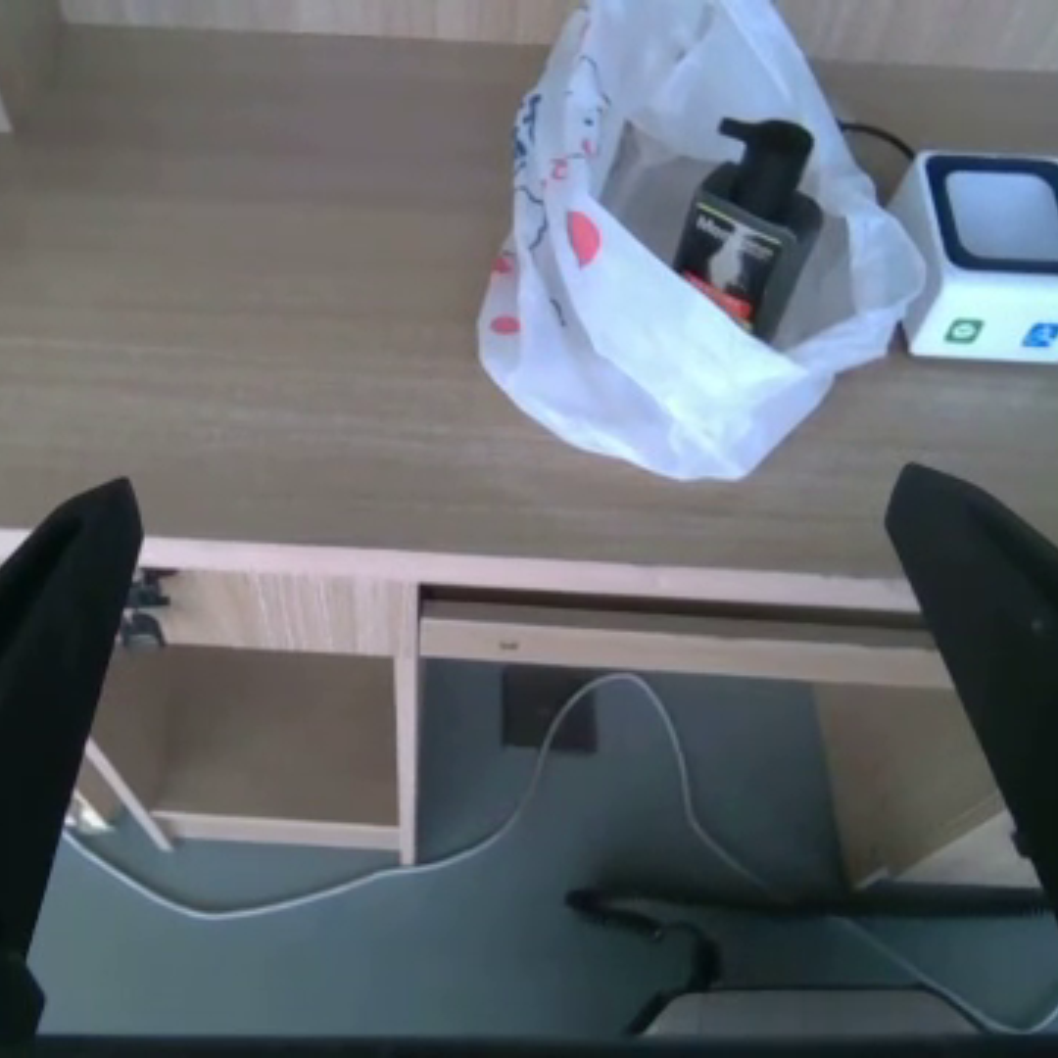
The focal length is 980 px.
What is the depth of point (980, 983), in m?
1.016
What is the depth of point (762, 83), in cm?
58.3
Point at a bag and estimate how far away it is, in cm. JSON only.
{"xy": [618, 354], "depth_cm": 47.5}
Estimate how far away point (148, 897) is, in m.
1.052
